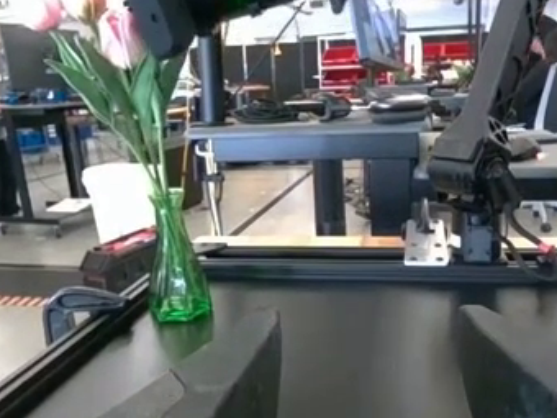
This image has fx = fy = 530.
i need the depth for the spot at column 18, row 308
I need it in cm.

About 273.3 cm.

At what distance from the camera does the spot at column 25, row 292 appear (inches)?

Depth: 116.1 in.

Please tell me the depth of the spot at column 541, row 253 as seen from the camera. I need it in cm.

56.3 cm or so.

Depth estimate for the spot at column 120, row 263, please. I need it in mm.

That's 2255 mm.

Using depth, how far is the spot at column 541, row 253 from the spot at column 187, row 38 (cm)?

Around 42.8 cm.

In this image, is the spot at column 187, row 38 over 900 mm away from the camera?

no

